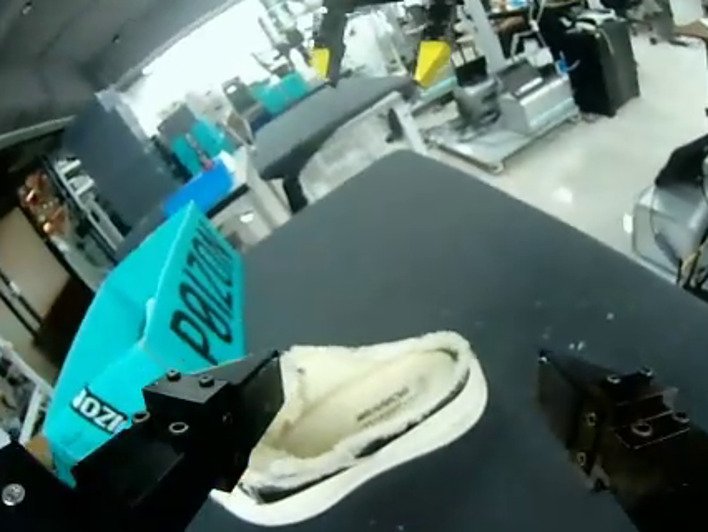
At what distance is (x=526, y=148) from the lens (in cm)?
176.2

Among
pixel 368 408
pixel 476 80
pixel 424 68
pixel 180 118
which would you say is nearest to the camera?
pixel 424 68

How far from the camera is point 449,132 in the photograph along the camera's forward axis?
7.248ft

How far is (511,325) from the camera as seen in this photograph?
28.6cm

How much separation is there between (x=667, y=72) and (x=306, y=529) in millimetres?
3140

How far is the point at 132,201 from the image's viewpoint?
1.487 metres

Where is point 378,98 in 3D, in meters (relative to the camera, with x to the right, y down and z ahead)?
(0.076, -0.616, 1.198)

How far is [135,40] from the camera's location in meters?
3.464

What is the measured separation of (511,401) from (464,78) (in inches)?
94.40

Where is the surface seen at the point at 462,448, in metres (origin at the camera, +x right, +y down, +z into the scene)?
(0.077, 0.140, 0.233)

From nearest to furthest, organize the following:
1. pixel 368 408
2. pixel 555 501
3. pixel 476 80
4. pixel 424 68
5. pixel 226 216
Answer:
pixel 555 501 → pixel 424 68 → pixel 368 408 → pixel 226 216 → pixel 476 80

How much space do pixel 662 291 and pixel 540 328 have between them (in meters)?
0.117

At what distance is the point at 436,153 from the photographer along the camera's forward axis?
2.249 metres

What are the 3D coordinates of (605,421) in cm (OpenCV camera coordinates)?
(5.5, 3.7, 5.9)

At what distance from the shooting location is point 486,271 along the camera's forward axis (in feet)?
1.134

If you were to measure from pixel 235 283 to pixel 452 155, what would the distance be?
6.149 ft

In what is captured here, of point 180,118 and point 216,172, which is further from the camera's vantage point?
point 180,118

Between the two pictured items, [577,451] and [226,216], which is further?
[226,216]

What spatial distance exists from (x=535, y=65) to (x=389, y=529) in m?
2.236

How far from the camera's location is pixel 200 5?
3519 millimetres

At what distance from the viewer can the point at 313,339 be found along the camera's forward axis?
410 millimetres

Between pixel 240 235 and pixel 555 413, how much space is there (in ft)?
4.614
